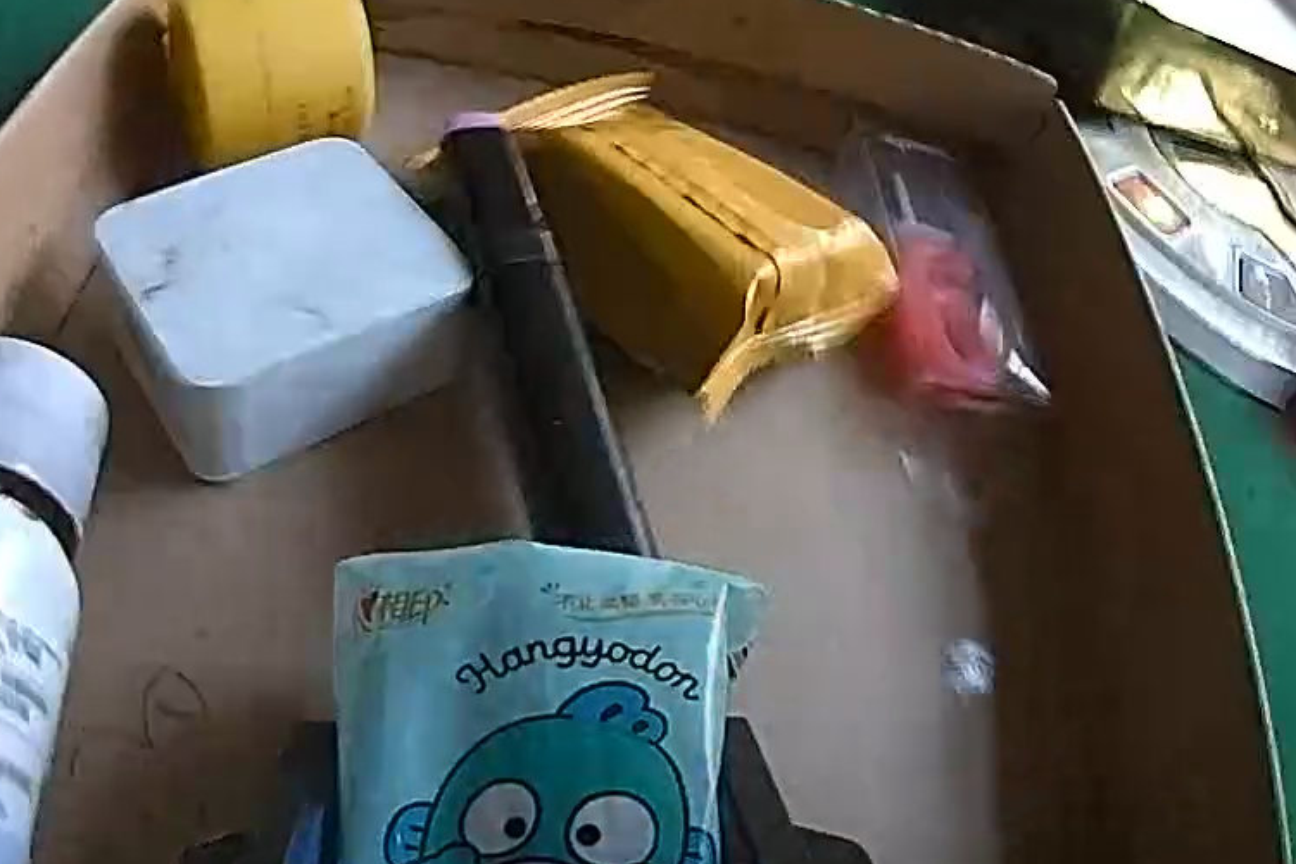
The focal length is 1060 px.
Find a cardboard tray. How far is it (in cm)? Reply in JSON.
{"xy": [1115, 385], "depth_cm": 18.0}
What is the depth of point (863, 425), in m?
0.188
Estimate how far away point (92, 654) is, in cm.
13.8
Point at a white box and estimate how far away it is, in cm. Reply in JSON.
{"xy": [276, 297], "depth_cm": 15.1}
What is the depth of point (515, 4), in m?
0.222
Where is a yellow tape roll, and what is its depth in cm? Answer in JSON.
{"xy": [266, 45], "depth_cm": 17.3}
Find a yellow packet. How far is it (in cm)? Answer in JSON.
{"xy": [708, 235], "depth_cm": 16.6}
